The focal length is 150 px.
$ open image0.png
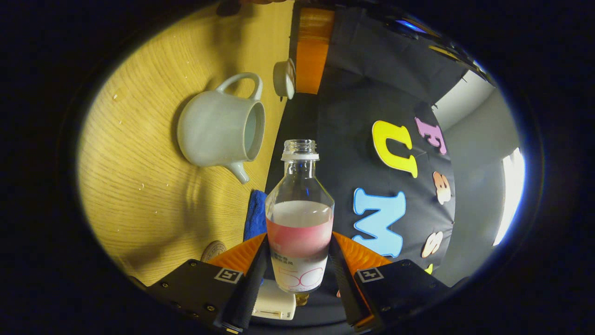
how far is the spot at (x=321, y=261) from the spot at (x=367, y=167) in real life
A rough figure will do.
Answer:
551 mm
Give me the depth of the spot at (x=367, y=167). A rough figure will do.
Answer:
576 mm
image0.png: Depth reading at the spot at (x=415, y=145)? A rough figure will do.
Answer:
690 mm
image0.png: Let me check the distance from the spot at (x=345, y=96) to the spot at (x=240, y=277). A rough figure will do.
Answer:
807 mm
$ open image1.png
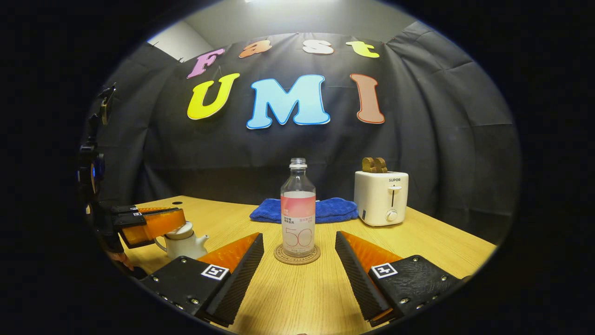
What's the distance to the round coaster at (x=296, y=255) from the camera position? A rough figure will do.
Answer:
219 mm
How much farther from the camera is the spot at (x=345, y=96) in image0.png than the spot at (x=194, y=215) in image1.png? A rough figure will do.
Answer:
238 mm
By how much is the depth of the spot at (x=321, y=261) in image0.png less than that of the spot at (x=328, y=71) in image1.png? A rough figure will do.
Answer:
426 mm
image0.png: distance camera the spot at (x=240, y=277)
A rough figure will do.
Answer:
59 mm
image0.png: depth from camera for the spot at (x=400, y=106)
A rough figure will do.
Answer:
648 mm
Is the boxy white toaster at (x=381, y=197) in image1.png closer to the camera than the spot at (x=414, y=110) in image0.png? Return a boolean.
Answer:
true
